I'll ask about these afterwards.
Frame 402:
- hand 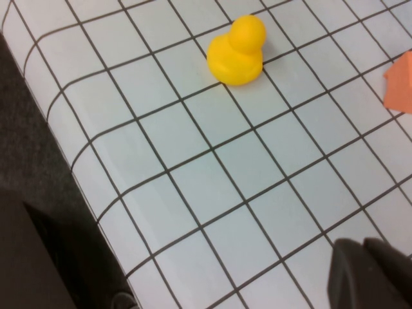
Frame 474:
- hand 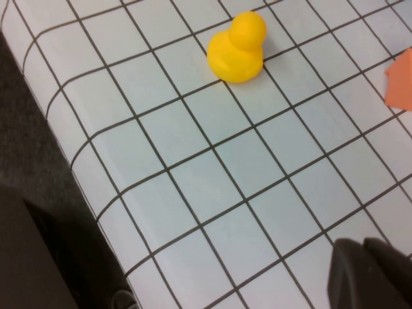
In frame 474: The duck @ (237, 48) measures 4 cm across.
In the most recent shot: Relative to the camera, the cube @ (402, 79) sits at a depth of 31 cm.
